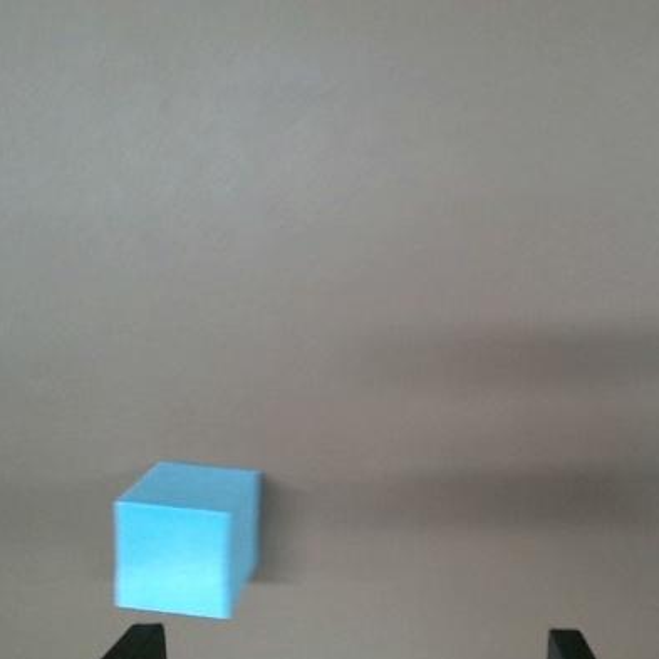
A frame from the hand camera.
the blue block near (186, 520) camera range (millimeters): 326
estimated width of the blue block near (186, 520) (millimeters): 80
